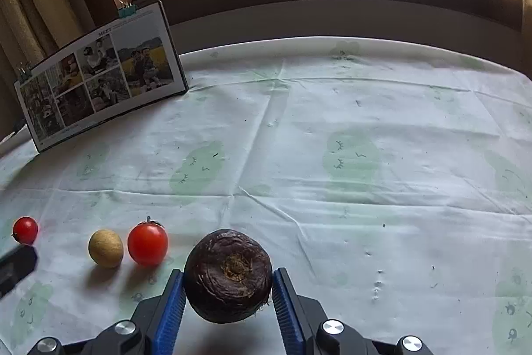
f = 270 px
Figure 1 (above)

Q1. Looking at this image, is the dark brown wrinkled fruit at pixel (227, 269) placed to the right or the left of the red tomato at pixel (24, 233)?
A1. right

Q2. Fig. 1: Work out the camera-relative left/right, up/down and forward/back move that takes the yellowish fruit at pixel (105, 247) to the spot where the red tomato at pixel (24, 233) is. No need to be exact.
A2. left by 5 inches; up by 0 inches; forward by 2 inches

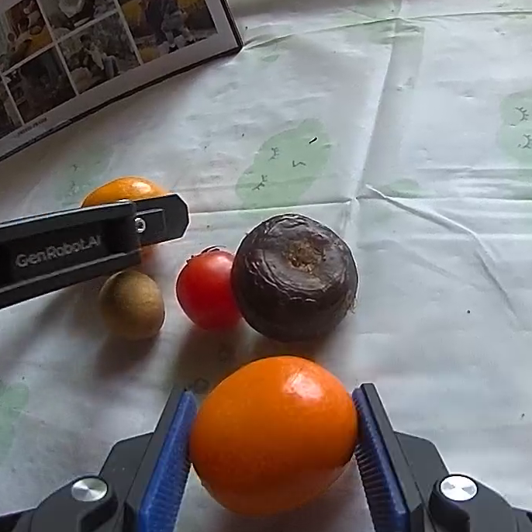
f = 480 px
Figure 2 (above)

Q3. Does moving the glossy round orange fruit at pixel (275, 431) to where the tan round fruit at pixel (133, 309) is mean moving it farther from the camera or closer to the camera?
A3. farther

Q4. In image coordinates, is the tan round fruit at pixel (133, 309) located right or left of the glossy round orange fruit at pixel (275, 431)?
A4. left

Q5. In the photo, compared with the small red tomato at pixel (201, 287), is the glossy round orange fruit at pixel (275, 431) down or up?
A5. down

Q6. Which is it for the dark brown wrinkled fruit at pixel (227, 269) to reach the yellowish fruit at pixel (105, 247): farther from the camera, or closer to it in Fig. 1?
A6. farther

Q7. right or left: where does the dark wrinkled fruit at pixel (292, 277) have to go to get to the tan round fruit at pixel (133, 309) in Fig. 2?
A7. left

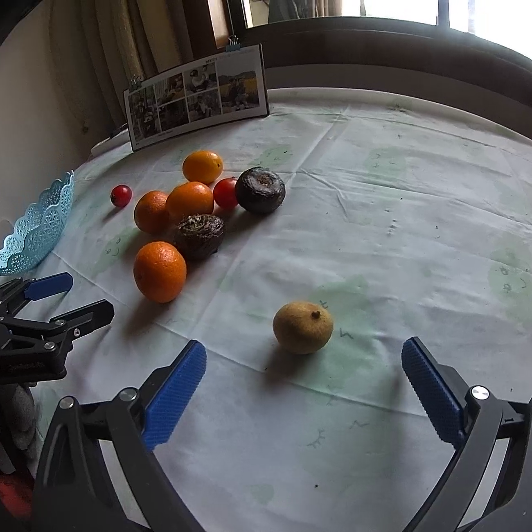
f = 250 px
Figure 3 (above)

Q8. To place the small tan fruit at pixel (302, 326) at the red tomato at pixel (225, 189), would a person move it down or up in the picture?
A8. up

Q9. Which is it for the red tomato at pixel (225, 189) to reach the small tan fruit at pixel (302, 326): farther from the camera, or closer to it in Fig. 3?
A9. closer

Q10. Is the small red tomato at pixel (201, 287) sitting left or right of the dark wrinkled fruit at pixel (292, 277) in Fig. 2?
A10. left

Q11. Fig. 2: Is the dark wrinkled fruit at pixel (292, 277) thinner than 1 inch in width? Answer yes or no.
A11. no

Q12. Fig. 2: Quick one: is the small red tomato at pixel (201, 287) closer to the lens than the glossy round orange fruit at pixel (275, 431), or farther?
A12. farther

